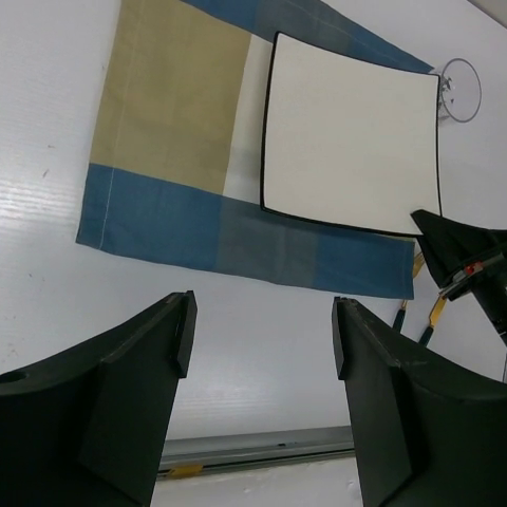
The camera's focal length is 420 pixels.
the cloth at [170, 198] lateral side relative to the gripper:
left
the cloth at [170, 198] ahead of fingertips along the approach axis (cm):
25.2
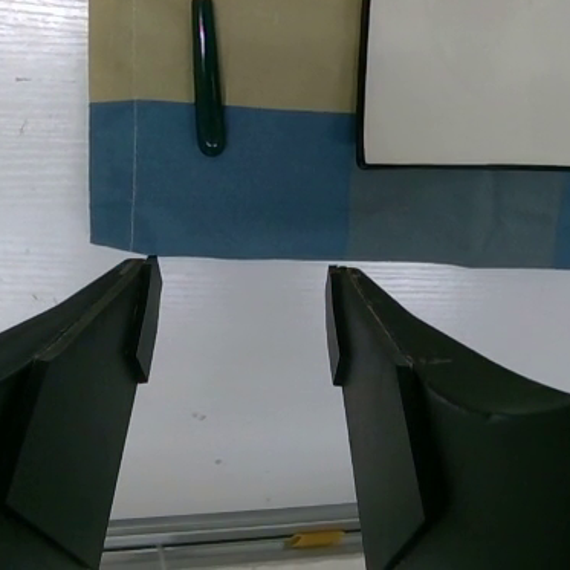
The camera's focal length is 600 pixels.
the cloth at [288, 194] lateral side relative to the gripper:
right
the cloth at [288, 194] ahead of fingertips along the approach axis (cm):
14.4
